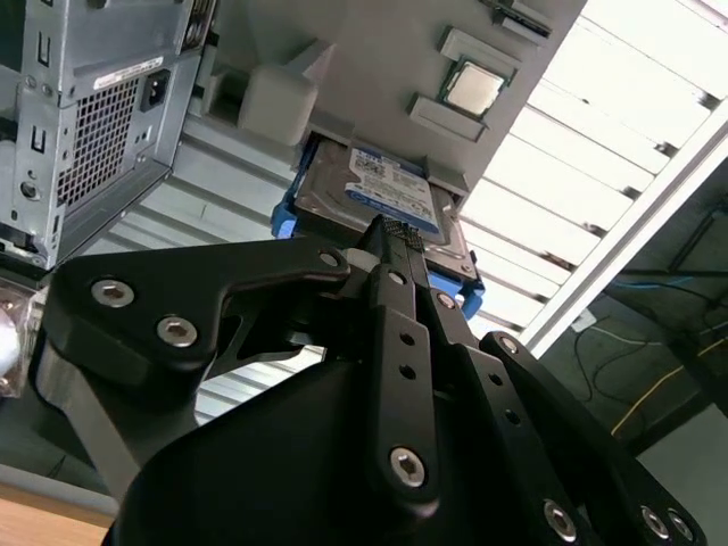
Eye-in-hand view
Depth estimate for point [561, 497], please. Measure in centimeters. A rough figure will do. 7
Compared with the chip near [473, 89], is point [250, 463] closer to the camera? Yes.
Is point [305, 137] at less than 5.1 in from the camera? No.
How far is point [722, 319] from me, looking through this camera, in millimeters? 1389
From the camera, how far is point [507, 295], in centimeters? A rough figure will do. 43
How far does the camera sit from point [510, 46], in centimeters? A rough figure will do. 31
